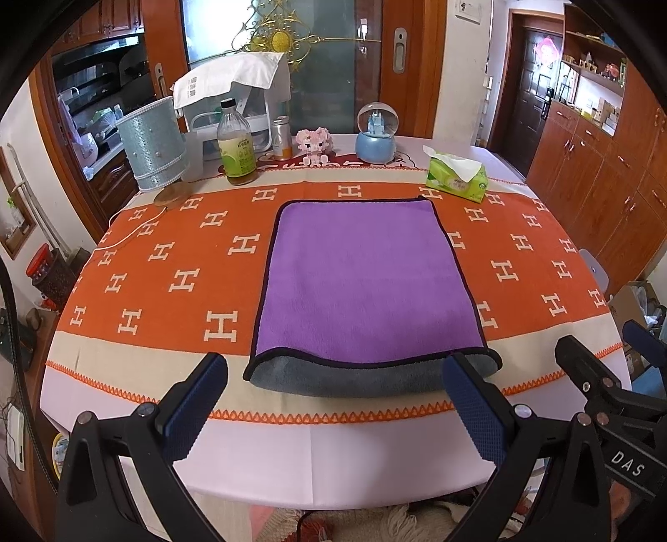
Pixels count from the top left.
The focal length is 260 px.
Question: What's the straight distance from the pink toy near <315, 144> over to the bottle near <236, 146> in inches? Leave out the unit.
Answer: 7.5

Question: What's the straight distance from the purple towel near <362, 275> over to the blue snow globe near <377, 134> in inches? Leave out the unit.
Answer: 15.4

Question: What's the straight distance from the silver-blue bin near <152, 146> over to the green tissue box near <456, 177> in inches? Leave out the unit.
Answer: 24.2

Question: What's the straight distance from the spot at <399, 106> over to the spot at <402, 137> in inches? Leave out the unit.
Answer: 4.3

